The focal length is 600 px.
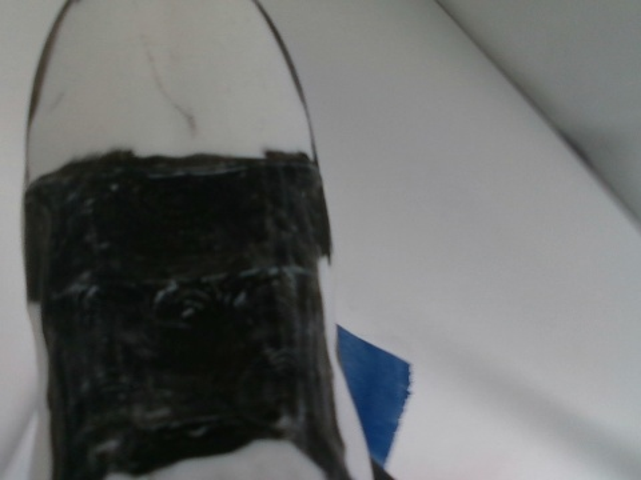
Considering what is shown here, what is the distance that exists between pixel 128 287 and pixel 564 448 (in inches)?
15.38

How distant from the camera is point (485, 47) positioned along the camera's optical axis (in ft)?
1.121

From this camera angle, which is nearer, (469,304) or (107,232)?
(107,232)

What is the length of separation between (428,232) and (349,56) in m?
0.102

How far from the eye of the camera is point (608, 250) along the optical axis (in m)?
0.409

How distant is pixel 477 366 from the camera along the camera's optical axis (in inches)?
14.07

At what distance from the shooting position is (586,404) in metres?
0.411

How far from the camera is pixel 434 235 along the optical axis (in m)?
0.333

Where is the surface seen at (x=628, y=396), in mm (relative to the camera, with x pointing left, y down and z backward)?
(-213, 109, -434)

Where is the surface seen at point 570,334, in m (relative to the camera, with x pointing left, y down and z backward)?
(-0.159, 0.060, -0.398)

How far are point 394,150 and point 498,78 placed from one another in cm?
8.3

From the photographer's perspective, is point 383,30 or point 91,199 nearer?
point 91,199

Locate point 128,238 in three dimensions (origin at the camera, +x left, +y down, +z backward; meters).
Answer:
(0.027, 0.000, -0.084)

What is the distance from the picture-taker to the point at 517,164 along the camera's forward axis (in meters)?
0.361

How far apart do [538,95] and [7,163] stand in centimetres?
28.9

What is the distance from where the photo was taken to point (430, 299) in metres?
0.335

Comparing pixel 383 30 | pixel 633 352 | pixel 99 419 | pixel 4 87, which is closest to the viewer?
pixel 99 419

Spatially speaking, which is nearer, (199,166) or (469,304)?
(199,166)

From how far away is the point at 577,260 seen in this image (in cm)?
39.5

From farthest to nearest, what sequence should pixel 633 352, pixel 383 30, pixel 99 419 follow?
pixel 633 352 > pixel 383 30 > pixel 99 419

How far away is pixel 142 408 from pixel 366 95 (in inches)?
9.70

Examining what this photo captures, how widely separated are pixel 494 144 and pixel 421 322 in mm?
110

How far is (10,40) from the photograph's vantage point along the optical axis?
219 mm
